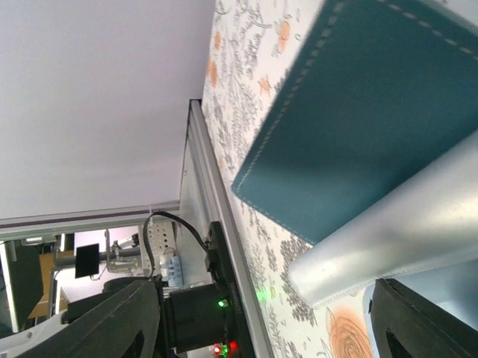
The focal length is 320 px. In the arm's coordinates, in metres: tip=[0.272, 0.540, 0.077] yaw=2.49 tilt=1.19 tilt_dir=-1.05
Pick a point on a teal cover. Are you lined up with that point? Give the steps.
Teal cover: at (402, 78)
Spot straight below the gripper: (332, 283)
Gap right in the picture ≈ 0.034 m
Gap up in the picture ≈ 0.057 m
Picture right, in the arm's axes = (cos(yaw), sin(yaw)) = (cos(2.49), sin(2.49)) = (-0.795, 0.606)
Picture up, in the arm's axes = (-sin(yaw), cos(yaw)) = (-0.606, -0.795)
Move = gap right × picture right + gap up × picture up = 0.034 × (-0.795, 0.606) + 0.057 × (-0.606, -0.795) = (-0.062, -0.025) m
Target = tip + move = (0.272, 0.540) + (-0.062, -0.025) = (0.210, 0.515) m
Distance to move = √((-0.062)² + (-0.025)²) = 0.067 m
Lined up (within 0.02 m)? 0.067 ≥ 0.02, so no
